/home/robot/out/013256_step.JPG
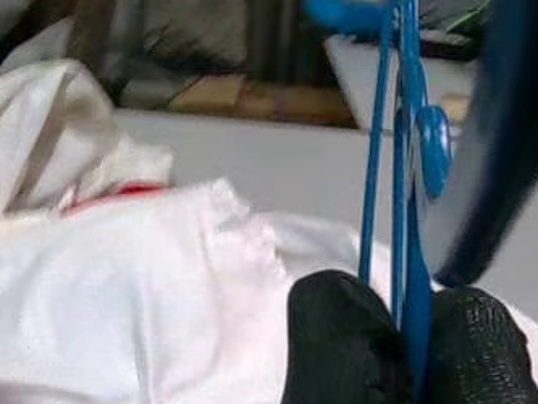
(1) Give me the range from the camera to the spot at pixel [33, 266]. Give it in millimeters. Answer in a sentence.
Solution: That's 405 millimeters.
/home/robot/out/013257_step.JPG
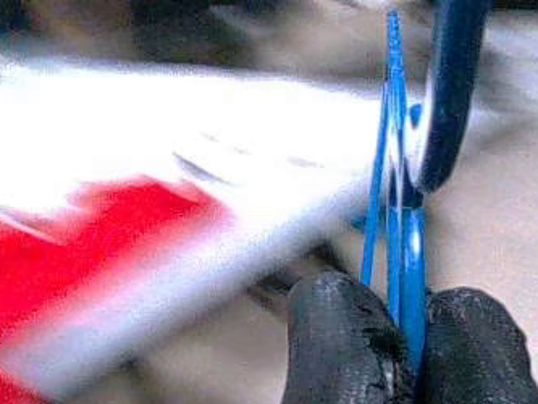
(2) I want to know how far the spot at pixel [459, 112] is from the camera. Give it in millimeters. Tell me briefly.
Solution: Roughly 67 millimeters.
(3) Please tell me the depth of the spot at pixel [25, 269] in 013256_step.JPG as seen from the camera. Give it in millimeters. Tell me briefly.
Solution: 402 millimeters.
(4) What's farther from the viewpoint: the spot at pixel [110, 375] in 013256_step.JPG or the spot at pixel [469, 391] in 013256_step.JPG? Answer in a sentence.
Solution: My answer is the spot at pixel [110, 375] in 013256_step.JPG.
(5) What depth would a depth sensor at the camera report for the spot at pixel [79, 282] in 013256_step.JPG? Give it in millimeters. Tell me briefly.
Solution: Around 393 millimeters.
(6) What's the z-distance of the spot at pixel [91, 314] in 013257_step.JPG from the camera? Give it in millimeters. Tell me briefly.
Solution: Around 333 millimeters.
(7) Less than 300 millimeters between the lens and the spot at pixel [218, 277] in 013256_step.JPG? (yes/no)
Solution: No.
